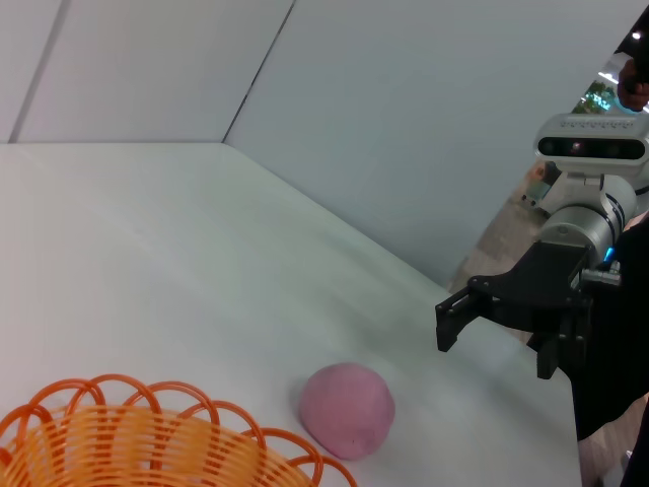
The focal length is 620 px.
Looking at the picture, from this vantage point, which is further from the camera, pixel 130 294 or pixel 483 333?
pixel 483 333

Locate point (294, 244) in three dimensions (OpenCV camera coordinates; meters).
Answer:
(-0.025, -0.002, 0.674)

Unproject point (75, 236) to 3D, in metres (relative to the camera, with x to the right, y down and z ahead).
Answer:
(-0.177, -0.007, 0.454)

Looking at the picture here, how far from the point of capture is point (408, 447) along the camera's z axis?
442 millimetres

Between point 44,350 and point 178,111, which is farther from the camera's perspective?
point 178,111

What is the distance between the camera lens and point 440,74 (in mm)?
772

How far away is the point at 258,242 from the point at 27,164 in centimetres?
21.8

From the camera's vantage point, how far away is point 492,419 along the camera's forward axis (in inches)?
21.83

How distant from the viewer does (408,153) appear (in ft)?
2.64

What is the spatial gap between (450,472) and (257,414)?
15.5 centimetres

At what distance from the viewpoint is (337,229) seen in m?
0.80

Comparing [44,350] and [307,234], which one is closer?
[44,350]

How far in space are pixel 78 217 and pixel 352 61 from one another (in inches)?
17.70

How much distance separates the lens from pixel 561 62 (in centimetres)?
73.1

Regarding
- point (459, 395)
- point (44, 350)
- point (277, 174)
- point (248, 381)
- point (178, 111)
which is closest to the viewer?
point (44, 350)

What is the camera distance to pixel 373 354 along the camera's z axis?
542 mm

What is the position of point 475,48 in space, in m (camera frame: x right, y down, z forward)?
(0.191, -0.240, 0.754)

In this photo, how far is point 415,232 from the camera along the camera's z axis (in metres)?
0.82

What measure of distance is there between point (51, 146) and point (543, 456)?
1.698 ft

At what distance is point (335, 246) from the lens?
0.74 metres

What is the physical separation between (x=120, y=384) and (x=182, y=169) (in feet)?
1.26

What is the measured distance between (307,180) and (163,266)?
0.40 metres

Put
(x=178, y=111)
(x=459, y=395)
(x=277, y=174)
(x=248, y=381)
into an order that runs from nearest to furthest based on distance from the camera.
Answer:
1. (x=248, y=381)
2. (x=459, y=395)
3. (x=178, y=111)
4. (x=277, y=174)
